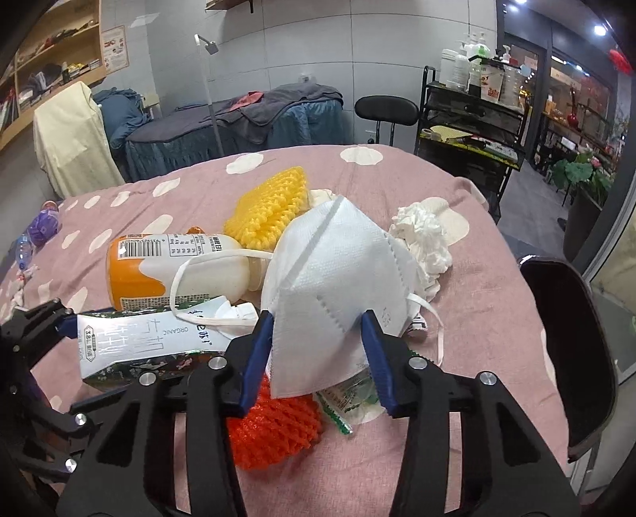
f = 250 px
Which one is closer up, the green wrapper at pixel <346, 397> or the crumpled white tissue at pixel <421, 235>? green wrapper
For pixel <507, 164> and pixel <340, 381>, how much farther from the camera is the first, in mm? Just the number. 367
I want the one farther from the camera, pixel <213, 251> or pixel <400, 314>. pixel <213, 251>
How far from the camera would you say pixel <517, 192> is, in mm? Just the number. 1944
